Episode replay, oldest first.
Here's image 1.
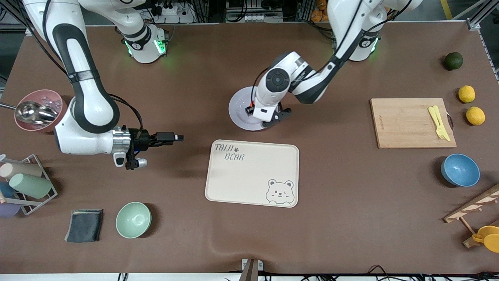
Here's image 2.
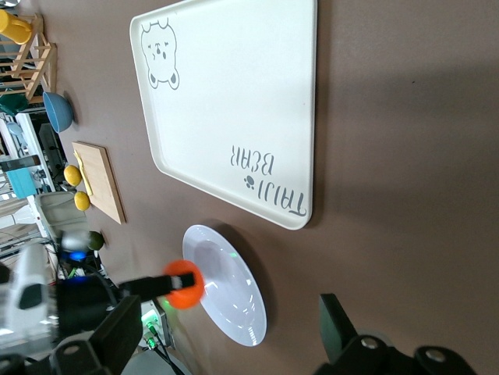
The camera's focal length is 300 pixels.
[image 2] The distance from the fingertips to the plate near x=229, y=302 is 16.0in.
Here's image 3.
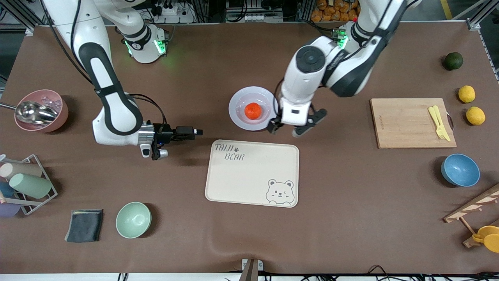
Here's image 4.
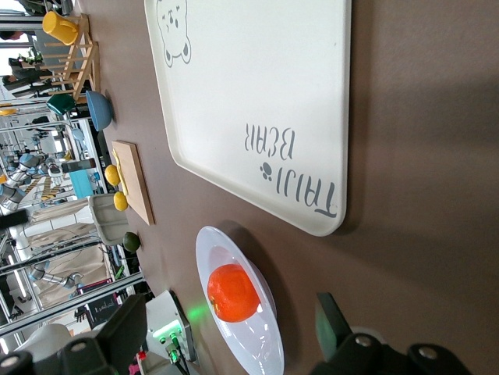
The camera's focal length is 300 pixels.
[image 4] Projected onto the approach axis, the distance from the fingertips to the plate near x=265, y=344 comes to 8.2in.
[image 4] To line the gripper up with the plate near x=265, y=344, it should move 1.3in right and 6.6in down.
